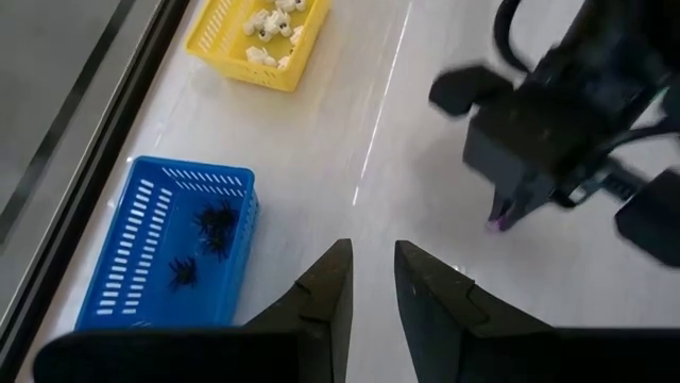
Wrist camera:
**If this photo were flipped vertically, which side would the yellow basket near (x=218, y=43) be on, right or left?
Options: right | left**
left

**If a marble started at the blue basket near (x=173, y=186) and rolled straight toward the right edge of the photo, would it cross the photo's centre line?
Options: no | yes**
yes

**Would taping a card over the left half of the image leave the blue basket near (x=173, y=186) mostly uncovered?
Options: no | yes**
no

